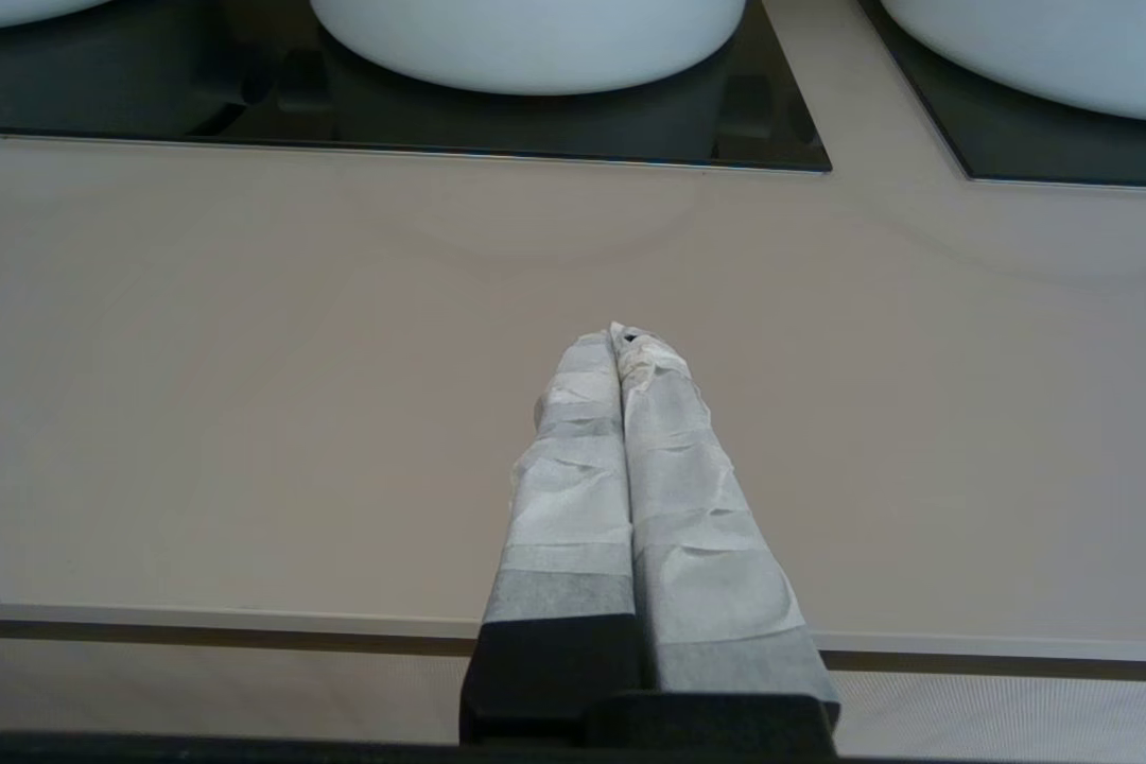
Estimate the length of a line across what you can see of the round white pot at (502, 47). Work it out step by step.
Actual size ≈ 22.7 cm
Opposite edges: (348, 47), (718, 47)
Apparent size = 718 - 348 = 370 px
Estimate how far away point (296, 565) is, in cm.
20.7
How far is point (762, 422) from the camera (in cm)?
24.8
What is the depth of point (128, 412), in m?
0.24
